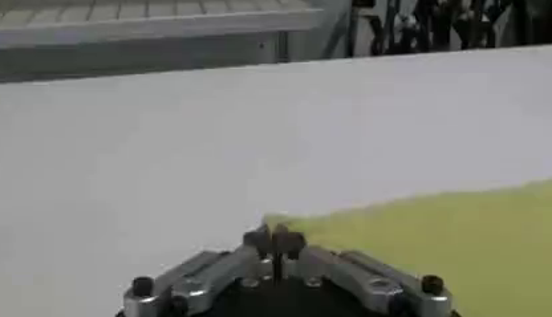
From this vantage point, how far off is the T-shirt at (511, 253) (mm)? 233 mm
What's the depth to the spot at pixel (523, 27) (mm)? 1274 mm
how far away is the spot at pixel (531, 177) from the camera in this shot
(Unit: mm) 296 mm
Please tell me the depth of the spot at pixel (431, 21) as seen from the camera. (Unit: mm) 1002 mm
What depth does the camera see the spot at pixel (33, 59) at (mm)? 1081 mm
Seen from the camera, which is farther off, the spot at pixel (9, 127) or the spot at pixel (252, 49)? the spot at pixel (252, 49)
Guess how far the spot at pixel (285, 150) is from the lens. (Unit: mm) 313 mm
